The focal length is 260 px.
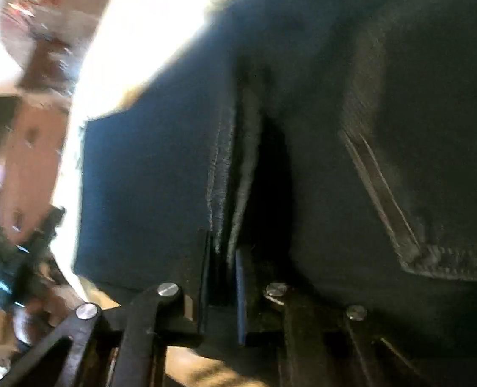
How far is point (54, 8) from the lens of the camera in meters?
1.116

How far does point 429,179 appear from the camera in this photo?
95 millimetres

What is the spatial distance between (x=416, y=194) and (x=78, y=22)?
6.801 ft

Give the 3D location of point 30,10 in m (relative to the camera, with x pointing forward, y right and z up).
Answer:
(1.076, -1.510, 1.327)

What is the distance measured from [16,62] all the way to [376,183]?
228.9 centimetres

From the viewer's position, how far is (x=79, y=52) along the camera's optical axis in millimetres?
1371

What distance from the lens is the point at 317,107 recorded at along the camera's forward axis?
143mm

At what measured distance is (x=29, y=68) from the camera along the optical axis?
1.258 m

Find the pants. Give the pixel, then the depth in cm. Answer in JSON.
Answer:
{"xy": [414, 120], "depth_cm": 10.2}

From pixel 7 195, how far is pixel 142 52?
1.222 metres

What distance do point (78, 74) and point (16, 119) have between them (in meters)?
0.564

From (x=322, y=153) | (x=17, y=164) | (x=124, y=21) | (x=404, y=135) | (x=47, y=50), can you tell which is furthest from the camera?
(x=47, y=50)

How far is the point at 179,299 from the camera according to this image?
0.087 meters

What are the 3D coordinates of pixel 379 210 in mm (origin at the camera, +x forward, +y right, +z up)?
(111, 67, -9)

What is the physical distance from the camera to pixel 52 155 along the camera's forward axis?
1168mm

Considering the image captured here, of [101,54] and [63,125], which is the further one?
[63,125]

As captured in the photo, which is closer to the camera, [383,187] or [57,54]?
[383,187]

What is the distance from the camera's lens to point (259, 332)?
0.073m
